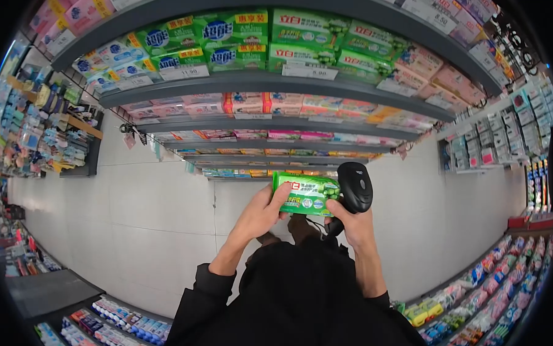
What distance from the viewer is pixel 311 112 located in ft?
1.586

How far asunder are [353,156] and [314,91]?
58.1 cm

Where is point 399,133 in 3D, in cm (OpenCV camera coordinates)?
(44.4, -14.0, 57.1)

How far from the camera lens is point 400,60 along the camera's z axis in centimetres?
26.2

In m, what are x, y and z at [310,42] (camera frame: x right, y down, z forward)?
(0.055, -0.204, 0.243)

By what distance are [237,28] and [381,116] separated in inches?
17.76

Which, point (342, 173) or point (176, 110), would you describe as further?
point (176, 110)

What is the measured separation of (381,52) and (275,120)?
0.349 m

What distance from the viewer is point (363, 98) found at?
396 millimetres

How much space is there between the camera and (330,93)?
0.402 meters

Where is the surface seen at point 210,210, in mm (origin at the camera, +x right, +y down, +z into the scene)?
(-529, 303, 1447)

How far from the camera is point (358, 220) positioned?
0.310 metres

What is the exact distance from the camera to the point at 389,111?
42.7 cm

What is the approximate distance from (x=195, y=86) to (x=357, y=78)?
1.138 feet

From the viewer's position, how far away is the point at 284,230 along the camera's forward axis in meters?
1.352

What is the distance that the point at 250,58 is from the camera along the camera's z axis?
0.922ft

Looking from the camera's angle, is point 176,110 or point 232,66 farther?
point 176,110

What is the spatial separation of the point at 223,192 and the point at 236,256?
3.882 ft

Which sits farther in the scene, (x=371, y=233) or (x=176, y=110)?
(x=176, y=110)

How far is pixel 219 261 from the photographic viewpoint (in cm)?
32.5

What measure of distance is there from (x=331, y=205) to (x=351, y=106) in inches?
11.05
